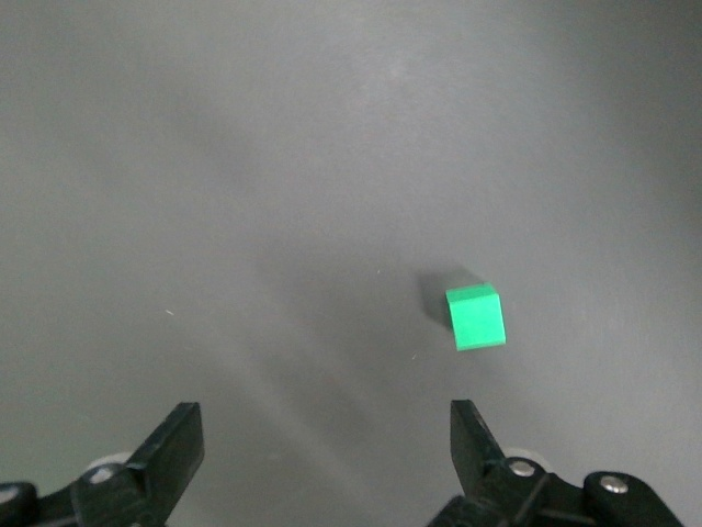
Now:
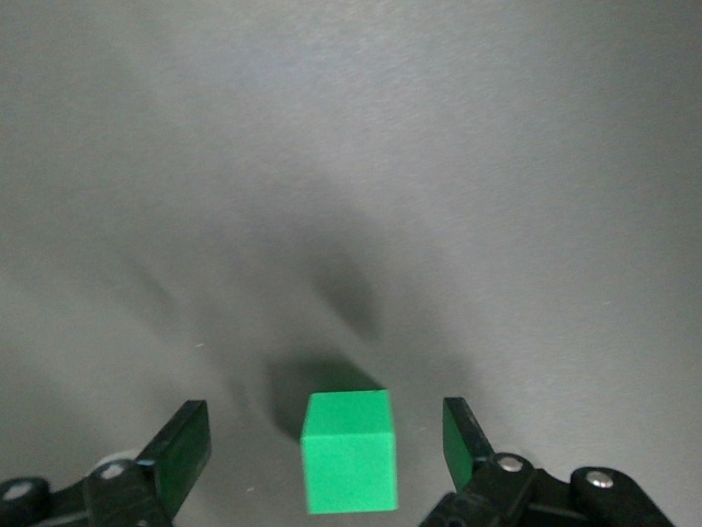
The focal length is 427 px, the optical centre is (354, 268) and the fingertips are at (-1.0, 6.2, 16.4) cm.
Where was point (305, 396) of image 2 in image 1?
[442, 292]
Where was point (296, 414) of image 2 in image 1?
[441, 306]
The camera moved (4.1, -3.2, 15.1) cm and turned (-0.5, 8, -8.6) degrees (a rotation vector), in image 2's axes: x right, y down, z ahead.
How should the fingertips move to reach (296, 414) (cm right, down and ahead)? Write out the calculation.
Match in image 1: (441, 306)
Lens distortion: small
With the camera's turn undone = (441, 306) rotated by (0.5, -8, 8.6) degrees = (374, 310)
Shift in y = 310 - 414 = -104 px
Pixels from centre = 310 - 268 = 42 px
Depth = (focal length × move down - pixels from centre × move ahead) / shift = (427 × (-3.2) - 42 × 15.1) / (-104) = (-1366.4 - 634.2) / (-104) = -2000.6 / (-104) = 19.2 cm
Right of the camera = (x - centre x) × depth / focal length = (296 - 354) × 19.2 / 427 = -2.6 cm
Down from the camera = (y - centre y) × depth / focal length = (414 - 268) × 19.2 / 427 = 6.6 cm
From the fingertips = (right, down, depth) - fingertips = (-2.6, 6.6, 19.2) - (-1.0, 6.2, 16.4) = (-1.6, 0.4, 2.8) cm
Would the fingertips close on that exact spot? no
